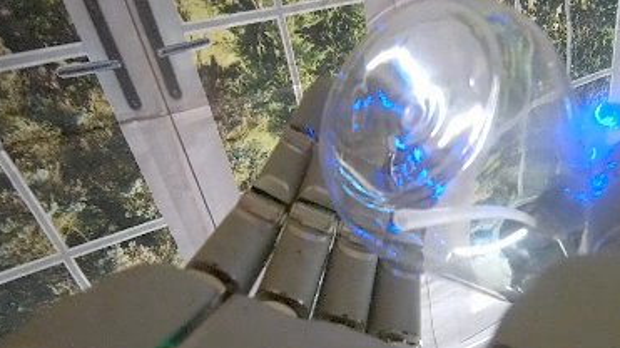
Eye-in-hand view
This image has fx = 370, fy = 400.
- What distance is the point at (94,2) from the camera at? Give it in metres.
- ~0.462 metres
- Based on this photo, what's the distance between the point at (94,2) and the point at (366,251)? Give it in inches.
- ~17.9 inches
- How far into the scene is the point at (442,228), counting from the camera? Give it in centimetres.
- ~11.2 centimetres
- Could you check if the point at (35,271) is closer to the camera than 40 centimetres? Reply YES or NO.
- NO
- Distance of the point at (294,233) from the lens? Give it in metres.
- ~0.113 metres
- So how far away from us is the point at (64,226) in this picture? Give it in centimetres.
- ~50.5 centimetres
